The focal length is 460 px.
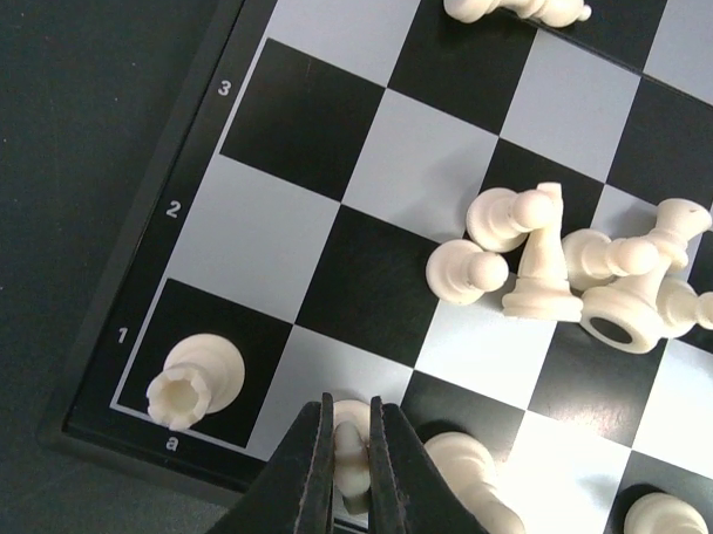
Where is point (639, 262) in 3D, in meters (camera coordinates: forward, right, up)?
(0.097, 0.060, 0.001)

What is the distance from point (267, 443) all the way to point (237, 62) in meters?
0.092

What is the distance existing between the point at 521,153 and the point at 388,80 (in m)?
0.039

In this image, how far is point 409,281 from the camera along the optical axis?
11.4 centimetres

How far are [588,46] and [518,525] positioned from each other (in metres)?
0.117

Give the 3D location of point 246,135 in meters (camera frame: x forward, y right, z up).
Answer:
(0.110, -0.026, 0.032)

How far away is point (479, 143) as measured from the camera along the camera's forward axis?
0.117 metres

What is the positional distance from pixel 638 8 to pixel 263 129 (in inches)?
4.18

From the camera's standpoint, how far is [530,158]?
11.9cm

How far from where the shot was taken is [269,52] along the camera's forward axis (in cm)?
11.1

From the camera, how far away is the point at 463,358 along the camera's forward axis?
4.52 inches

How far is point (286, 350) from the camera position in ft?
0.360

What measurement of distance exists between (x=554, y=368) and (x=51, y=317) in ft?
0.428

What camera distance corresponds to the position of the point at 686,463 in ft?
0.401

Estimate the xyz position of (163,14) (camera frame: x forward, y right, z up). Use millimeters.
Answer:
(123, -52, 68)

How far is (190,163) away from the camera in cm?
10.8

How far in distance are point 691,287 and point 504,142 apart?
6.0cm

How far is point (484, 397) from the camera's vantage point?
11.5 cm
